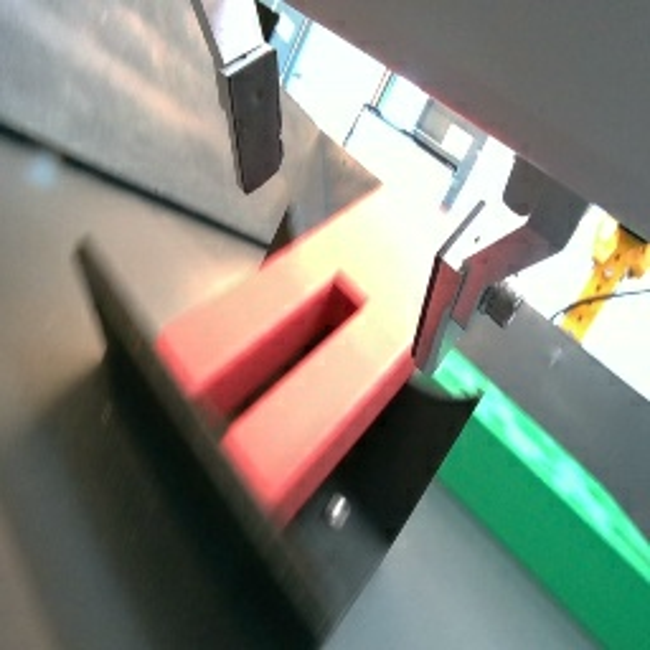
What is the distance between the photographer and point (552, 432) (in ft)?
1.699

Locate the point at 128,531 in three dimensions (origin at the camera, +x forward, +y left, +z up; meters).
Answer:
(0.114, 0.055, -0.045)

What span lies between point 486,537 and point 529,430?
0.569ft

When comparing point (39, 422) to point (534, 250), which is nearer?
point (534, 250)

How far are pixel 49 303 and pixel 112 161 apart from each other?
0.177m

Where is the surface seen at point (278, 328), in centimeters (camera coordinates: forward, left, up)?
(15.0, 1.5, -0.1)

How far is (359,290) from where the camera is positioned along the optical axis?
0.544 ft

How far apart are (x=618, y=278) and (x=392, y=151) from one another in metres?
2.349

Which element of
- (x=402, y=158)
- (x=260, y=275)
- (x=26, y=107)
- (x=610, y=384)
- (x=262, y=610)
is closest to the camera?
(x=262, y=610)

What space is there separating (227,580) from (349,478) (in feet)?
0.260

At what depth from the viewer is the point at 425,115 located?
3231mm

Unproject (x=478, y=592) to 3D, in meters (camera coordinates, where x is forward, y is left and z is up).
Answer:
(0.216, -0.089, -0.111)

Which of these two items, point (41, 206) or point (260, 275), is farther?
point (41, 206)

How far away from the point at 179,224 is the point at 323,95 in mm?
3517

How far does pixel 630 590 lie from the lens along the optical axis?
26.2cm

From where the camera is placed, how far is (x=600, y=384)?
513 millimetres

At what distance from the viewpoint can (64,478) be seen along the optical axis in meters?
0.114

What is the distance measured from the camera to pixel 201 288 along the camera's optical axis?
0.912 feet

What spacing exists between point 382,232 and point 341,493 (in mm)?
94

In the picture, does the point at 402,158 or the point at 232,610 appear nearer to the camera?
the point at 232,610

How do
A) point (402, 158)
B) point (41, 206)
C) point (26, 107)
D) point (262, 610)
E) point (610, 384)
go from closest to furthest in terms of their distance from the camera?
point (262, 610)
point (41, 206)
point (26, 107)
point (610, 384)
point (402, 158)

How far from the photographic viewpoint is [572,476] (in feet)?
1.233

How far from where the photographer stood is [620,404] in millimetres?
500
